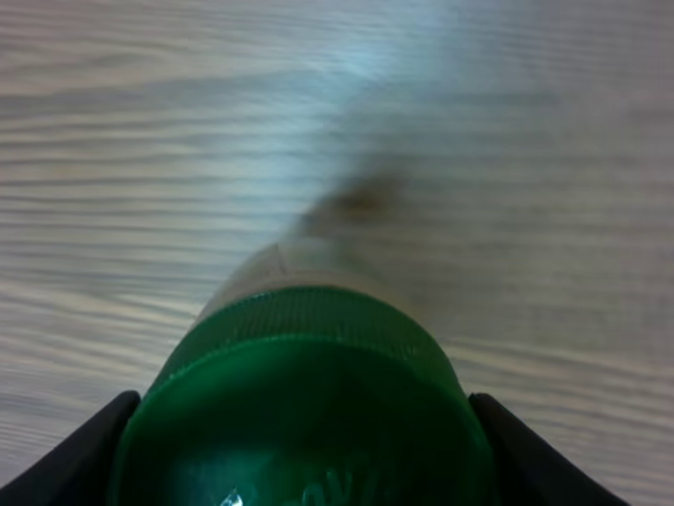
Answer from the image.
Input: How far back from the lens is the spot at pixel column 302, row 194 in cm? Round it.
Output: About 22 cm
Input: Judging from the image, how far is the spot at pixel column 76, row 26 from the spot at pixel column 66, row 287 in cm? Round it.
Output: About 13 cm
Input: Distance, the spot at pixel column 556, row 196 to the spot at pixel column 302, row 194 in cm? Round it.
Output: About 12 cm
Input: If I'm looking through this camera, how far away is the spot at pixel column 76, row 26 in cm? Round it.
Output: About 20 cm
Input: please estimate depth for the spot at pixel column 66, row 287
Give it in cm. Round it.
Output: About 24 cm
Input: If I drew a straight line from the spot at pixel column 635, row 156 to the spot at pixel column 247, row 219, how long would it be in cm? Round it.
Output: About 18 cm
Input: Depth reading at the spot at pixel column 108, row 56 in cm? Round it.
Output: About 21 cm
